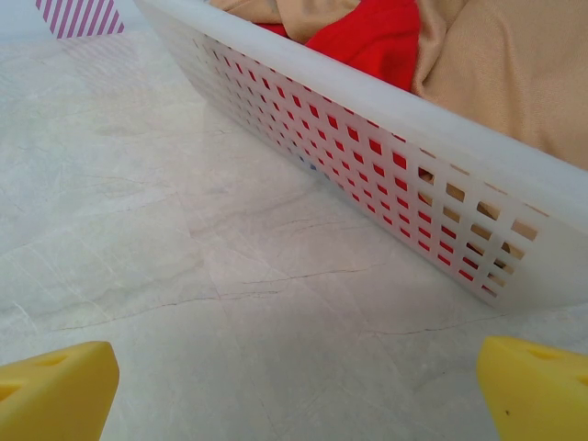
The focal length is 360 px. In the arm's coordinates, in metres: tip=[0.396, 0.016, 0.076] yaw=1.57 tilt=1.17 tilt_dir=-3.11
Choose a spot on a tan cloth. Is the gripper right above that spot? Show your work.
Tan cloth: at (524, 64)
Where the gripper would land: (309, 417)
Error right in the image ≈ 0.096 m
Error up in the image ≈ 0.111 m
Image right, in the arm's axes = (cos(yaw), sin(yaw)) = (cos(1.57), sin(1.57)) = (0.001, 1.000)
Image up, in the arm's axes = (-sin(yaw), cos(yaw)) = (-1.000, 0.001)
Move = error right × image right + error up × image up = 0.096 × (0.001, 1.000) + 0.111 × (-1.000, 0.001) = (-0.111, 0.096) m
Goal = tip + move = (0.396, 0.016) + (-0.111, 0.096) = (0.285, 0.112) m
Length of the move = √((-0.111)² + 0.096²) = 0.147 m
Lined up (within 0.02 m)? 0.147 ≥ 0.02, so no
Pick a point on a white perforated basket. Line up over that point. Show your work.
White perforated basket: at (347, 126)
Where the gripper would land: (309, 417)
Error right in the image ≈ 0.021 m
Error up in the image ≈ 0.078 m
Image right, in the arm's axes = (cos(yaw), sin(yaw)) = (cos(1.57), sin(1.57)) = (0.001, 1.000)
Image up, in the arm's axes = (-sin(yaw), cos(yaw)) = (-1.000, 0.001)
Move = error right × image right + error up × image up = 0.021 × (0.001, 1.000) + 0.078 × (-1.000, 0.001) = (-0.078, 0.021) m
Goal = tip + move = (0.396, 0.016) + (-0.078, 0.021) = (0.318, 0.037) m
Length of the move = √((-0.078)² + 0.021²) = 0.081 m
Lined up already (within 0.02 m)? 0.081 ≥ 0.02, so no
